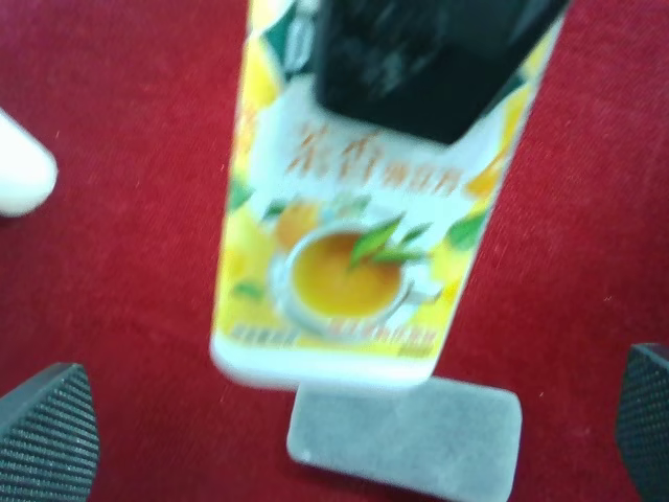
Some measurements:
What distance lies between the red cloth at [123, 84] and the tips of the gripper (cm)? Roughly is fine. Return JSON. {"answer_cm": 37}
